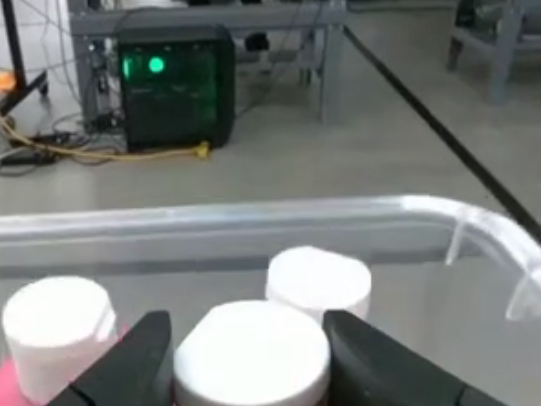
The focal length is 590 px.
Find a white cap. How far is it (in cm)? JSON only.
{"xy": [318, 280], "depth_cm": 15.3}
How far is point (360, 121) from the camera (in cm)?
308.6
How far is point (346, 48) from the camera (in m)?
4.264
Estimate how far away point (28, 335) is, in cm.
14.1
